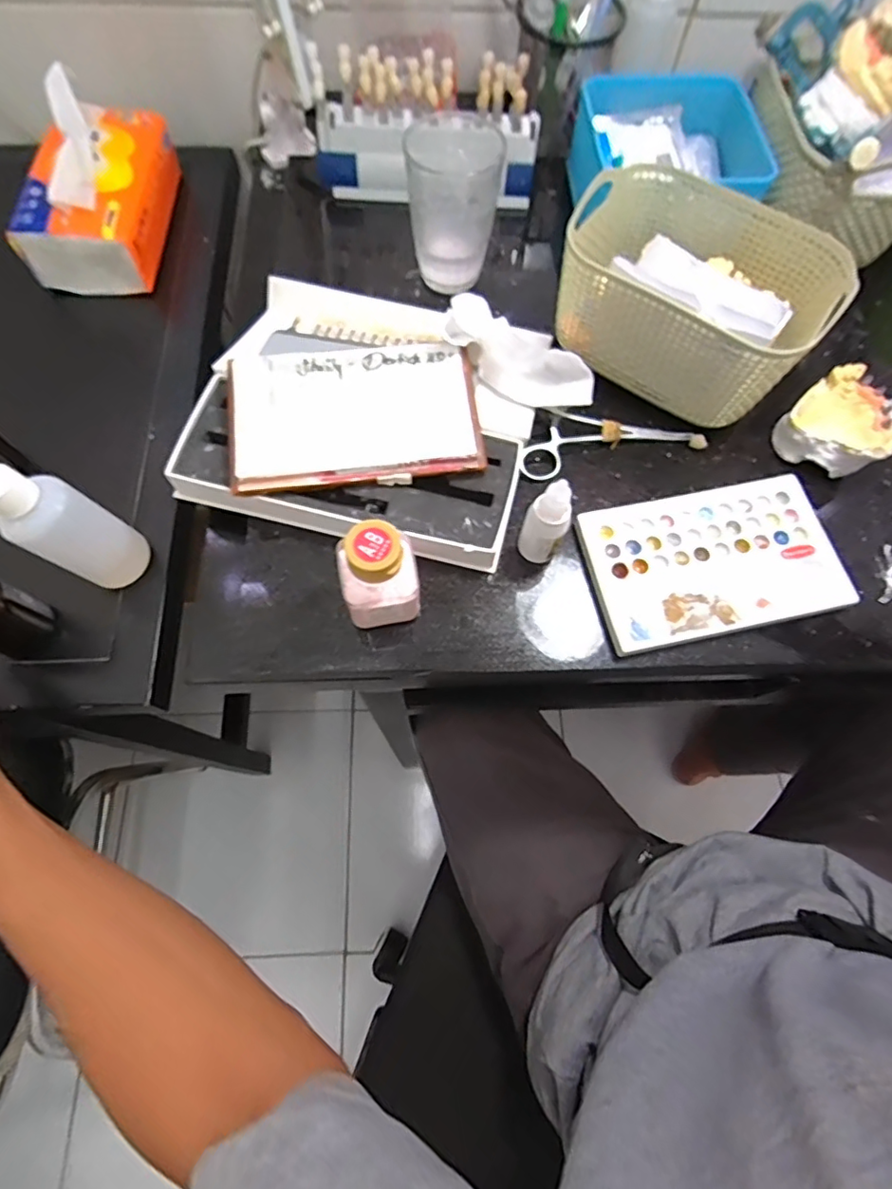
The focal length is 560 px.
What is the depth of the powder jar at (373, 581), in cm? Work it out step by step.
Opposite edges: (376, 518), (376, 628)
True size ≈ 6.1 cm
Size in the image = 628 - 518 = 110 px
Distance = focal length * true size / size in the image = 560 * 6.1 / 110 = 31.1 cm
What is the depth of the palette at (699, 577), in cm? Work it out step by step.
Opposite edges: (592, 589), (827, 535)
True size ≈ 15.4 cm
Size in the image = sqrt((827 - 592)^2 + (589 - 535)^2) = 241 px
Distance = focal length * true size / size in the image = 560 * 15.4 / 241 = 35.8 cm
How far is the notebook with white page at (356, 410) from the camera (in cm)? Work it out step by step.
Opposite edges: (229, 428), (475, 402)
True size ≈ 15.5 cm
Size in the image = sqrt((475 - 229)^2 + (428 - 402)^2) = 247 px
Distance = focal length * true size / size in the image = 560 * 15.5 / 247 = 35.1 cm
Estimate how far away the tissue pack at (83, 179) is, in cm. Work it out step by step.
Opposite edges: (122, 111), (74, 295)
True size ≈ 17.1 cm
Size in the image = sqrt((122 - 74)^2 + (295 - 111)^2) = 190 px
Distance = focal length * true size / size in the image = 560 * 17.1 / 190 = 50.4 cm
